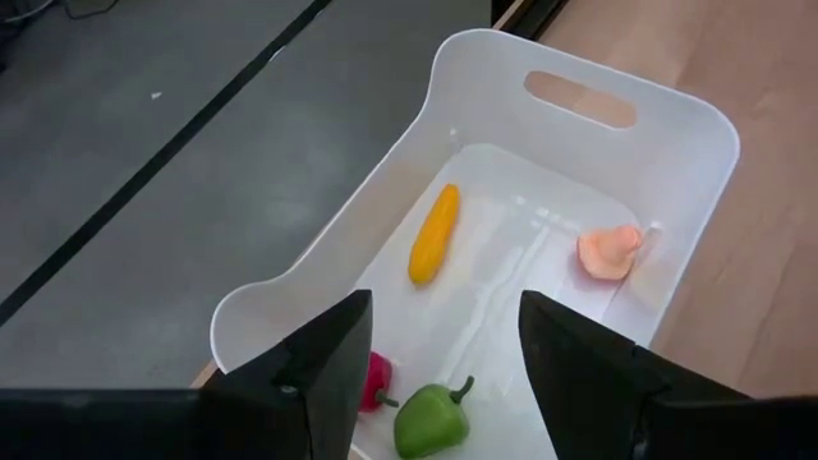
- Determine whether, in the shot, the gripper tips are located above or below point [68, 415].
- Above.
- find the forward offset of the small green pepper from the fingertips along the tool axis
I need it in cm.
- 4.8 cm.
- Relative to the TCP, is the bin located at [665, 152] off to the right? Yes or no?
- Yes.
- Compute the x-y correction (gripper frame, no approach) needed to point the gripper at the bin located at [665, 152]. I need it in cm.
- 10.9 cm to the right; 2.5 cm up.
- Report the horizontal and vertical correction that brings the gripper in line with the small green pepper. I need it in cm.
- 0.2 cm to the left; 8.5 cm down.
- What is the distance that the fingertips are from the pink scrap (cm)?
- 13.2 cm.
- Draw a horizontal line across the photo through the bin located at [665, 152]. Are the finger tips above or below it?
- Below.
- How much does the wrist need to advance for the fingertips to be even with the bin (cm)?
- 9.9 cm.
